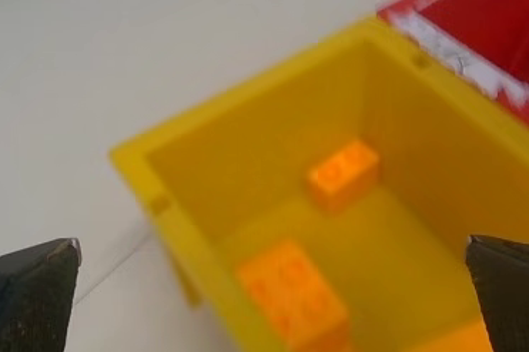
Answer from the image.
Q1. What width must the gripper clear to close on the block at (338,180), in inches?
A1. Approximately 0.9 inches.

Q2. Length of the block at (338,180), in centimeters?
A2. It's about 3.4 centimeters long.

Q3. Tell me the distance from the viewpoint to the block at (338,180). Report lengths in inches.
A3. 10.0 inches from the camera.

